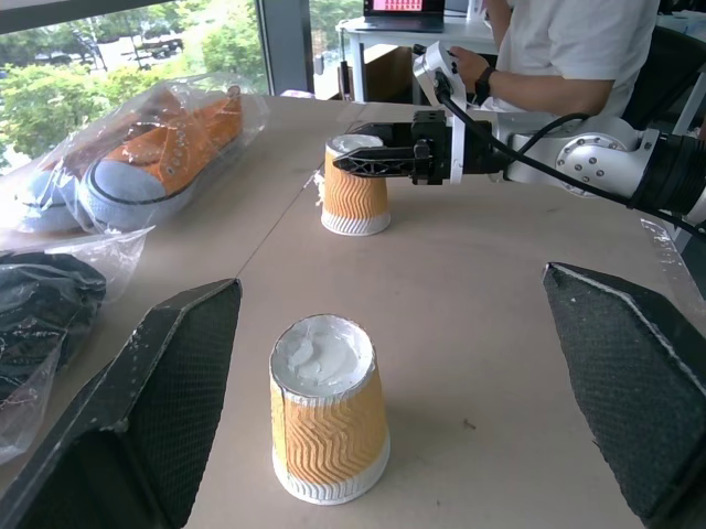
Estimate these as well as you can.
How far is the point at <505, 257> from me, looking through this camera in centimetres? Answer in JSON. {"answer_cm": 39.7}
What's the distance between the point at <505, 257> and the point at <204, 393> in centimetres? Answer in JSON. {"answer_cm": 36.1}
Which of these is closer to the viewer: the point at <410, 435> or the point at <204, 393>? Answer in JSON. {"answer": "point at <204, 393>"}
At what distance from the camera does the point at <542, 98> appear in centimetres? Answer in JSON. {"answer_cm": 85.5}
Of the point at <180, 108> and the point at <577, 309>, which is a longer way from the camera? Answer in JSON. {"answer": "point at <180, 108>"}
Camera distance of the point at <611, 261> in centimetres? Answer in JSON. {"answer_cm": 38.9}
